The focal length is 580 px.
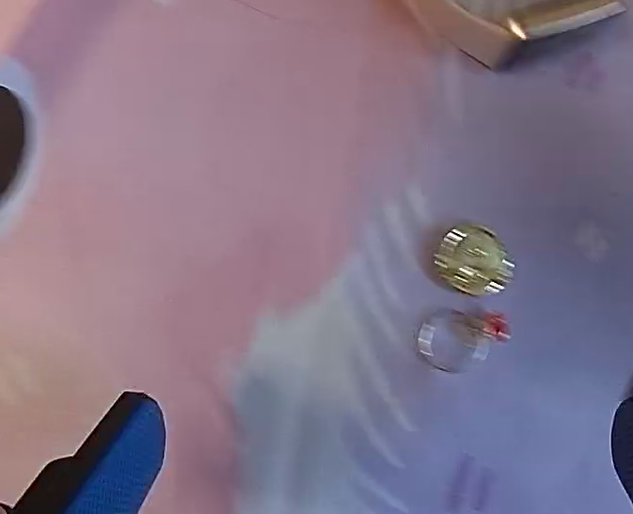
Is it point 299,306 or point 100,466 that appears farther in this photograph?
point 299,306

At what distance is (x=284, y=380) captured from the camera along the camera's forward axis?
5.86 inches

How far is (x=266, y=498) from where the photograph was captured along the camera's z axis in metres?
0.146

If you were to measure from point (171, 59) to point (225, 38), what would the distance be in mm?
16

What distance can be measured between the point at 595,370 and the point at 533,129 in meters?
0.074

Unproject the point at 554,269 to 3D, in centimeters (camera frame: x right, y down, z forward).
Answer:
(6.7, 0.4, 15.4)

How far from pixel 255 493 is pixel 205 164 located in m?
0.089

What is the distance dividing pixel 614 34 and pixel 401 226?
10.0 centimetres

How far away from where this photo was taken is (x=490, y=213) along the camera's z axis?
15.5cm

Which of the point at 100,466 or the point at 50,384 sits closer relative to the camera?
the point at 100,466

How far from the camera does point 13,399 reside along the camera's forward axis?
0.145 meters

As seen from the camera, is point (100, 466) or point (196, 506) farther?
point (196, 506)

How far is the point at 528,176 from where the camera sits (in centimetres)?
15.6

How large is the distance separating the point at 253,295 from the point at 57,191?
6.3cm

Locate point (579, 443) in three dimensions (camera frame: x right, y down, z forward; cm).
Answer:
(7.6, 5.5, 15.0)

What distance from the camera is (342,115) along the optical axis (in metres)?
0.155

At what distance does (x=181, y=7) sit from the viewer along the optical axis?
0.156 meters

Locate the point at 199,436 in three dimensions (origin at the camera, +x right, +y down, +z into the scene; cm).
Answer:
(-3.2, 4.7, 14.6)

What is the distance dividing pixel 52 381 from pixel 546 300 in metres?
0.140

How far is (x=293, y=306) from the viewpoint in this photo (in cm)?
15.1

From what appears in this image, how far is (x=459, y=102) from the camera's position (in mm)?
157
